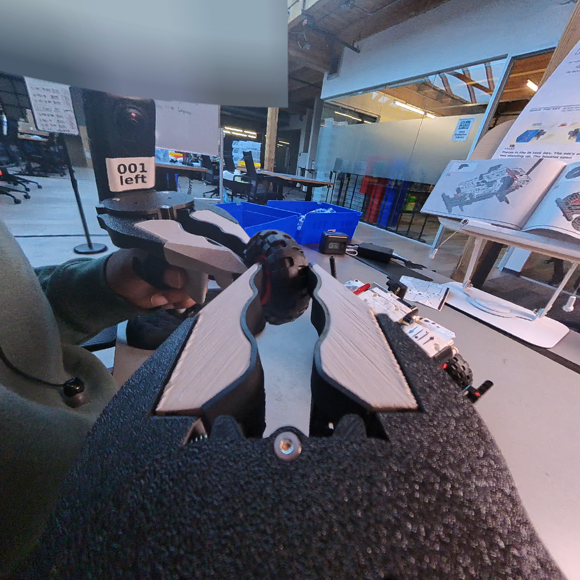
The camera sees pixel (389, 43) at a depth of 4.0 meters.
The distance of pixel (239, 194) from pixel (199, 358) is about 3.3 meters.
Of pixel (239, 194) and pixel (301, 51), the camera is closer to pixel (239, 194).
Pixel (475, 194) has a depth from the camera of 0.5 meters.
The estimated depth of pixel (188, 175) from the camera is 2.9 meters.
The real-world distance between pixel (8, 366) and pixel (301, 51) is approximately 6.9 meters.
